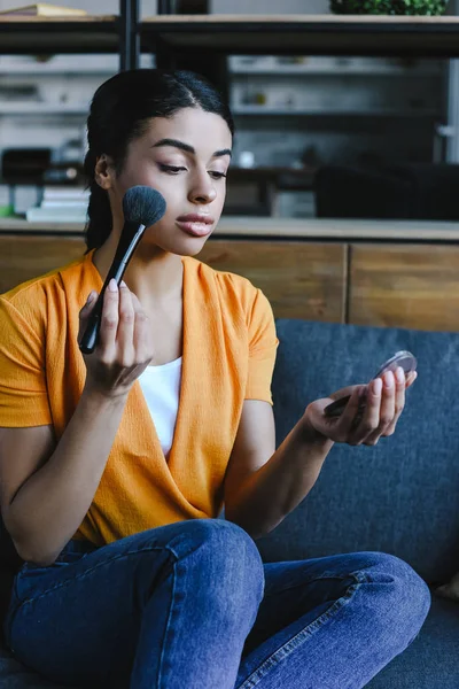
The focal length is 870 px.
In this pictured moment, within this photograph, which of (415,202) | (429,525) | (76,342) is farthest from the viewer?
(415,202)

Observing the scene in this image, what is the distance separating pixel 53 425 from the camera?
1090mm

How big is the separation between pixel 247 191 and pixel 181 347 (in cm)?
500

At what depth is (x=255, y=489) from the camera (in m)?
1.16

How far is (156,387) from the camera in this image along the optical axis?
3.83 feet

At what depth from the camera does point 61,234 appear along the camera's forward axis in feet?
5.55

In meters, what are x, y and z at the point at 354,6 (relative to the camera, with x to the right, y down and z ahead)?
(0.24, -0.65, 1.69)

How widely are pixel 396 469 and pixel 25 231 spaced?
85 cm

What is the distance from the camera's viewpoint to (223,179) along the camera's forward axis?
3.67ft

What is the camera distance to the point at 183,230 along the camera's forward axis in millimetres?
1072

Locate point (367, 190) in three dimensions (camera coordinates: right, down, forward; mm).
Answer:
(405, -452, 2549)

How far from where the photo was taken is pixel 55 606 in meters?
1.03

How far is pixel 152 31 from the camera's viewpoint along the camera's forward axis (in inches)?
65.2

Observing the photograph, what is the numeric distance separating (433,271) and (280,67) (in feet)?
16.9

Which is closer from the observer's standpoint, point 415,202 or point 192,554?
point 192,554

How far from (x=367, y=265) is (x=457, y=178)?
99cm

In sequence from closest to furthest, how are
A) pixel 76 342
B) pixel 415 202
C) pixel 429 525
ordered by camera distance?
pixel 76 342 < pixel 429 525 < pixel 415 202

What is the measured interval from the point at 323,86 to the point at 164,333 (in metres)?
5.73

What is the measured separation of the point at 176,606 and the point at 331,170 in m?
1.90

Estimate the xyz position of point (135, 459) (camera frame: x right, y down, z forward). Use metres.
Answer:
(-0.12, 0.15, 1.12)

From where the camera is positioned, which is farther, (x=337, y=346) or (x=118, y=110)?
(x=337, y=346)

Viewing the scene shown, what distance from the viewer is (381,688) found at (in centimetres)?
111

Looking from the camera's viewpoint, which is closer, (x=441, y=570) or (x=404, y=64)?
(x=441, y=570)
